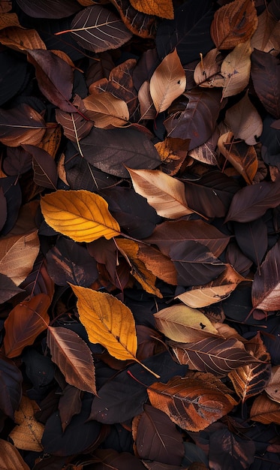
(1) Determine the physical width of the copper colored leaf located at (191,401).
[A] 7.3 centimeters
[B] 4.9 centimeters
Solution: [B] 4.9 centimeters
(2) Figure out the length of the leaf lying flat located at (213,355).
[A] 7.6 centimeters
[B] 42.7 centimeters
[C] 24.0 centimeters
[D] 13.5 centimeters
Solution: [A] 7.6 centimeters
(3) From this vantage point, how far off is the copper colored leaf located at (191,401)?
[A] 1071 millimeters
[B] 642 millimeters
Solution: [B] 642 millimeters
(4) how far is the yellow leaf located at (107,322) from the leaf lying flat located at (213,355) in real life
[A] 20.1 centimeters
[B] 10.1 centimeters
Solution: [B] 10.1 centimeters
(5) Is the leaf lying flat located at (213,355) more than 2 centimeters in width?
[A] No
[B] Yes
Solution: [B] Yes
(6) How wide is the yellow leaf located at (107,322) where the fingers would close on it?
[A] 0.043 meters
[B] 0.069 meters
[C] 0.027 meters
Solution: [A] 0.043 meters
